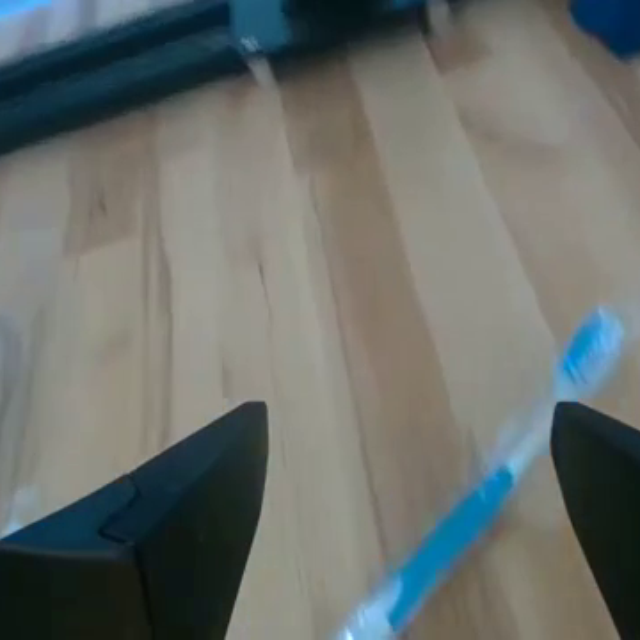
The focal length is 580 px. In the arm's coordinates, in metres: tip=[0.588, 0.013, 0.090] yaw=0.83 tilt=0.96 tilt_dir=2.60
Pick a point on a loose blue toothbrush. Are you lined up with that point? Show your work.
Loose blue toothbrush: pixel (488, 489)
Going straight down, the gripper lands at: (477, 538)
Gap right in the image ≈ 0.004 m
Gap up in the image ≈ 0.015 m
Image right, in the arm's axes = (cos(yaw), sin(yaw)) = (cos(0.83), sin(0.83)) = (0.675, 0.738)
Image up, in the arm's axes = (-sin(yaw), cos(yaw)) = (-0.738, 0.675)
Move = gap right × image right + gap up × image up = 0.004 × (0.675, 0.738) + 0.015 × (-0.738, 0.675) = (-0.008, 0.013) m
Target = tip + move = (0.588, 0.013) + (-0.008, 0.013) = (0.580, 0.026) m
Length of the move = √((-0.008)² + 0.013²) = 0.015 m
Lined up (within 0.02 m)? 0.015 < 0.02, so yes
